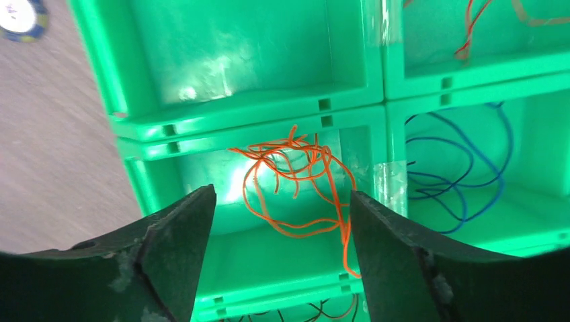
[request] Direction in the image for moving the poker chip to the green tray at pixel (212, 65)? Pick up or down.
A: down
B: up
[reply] A
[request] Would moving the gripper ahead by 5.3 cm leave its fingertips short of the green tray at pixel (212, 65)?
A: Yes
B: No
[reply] A
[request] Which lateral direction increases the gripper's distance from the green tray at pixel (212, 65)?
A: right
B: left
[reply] A
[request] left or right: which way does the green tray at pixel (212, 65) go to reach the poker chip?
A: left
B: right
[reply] A
